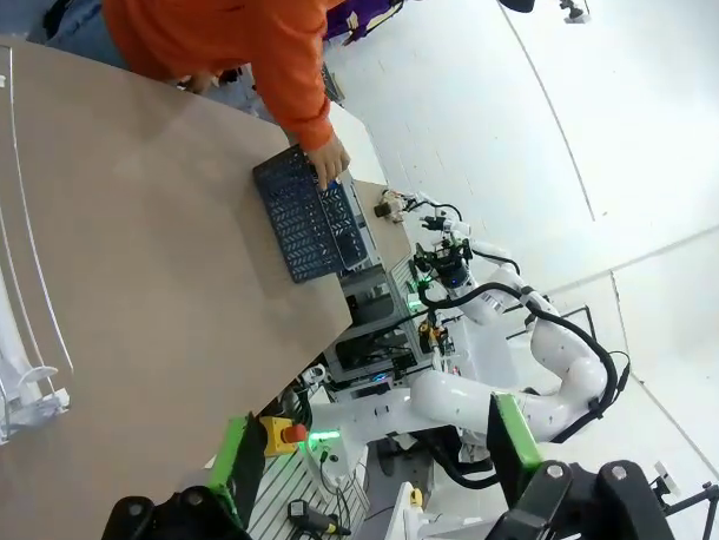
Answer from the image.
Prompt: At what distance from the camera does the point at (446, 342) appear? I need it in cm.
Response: I'd estimate 305.4 centimeters.

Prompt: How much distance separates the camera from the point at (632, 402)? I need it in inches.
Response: Approximately 128.8 inches.

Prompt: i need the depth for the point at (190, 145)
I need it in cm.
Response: Around 69.9 centimeters.

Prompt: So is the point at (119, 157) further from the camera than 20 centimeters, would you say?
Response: Yep

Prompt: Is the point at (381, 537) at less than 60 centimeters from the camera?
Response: Nope

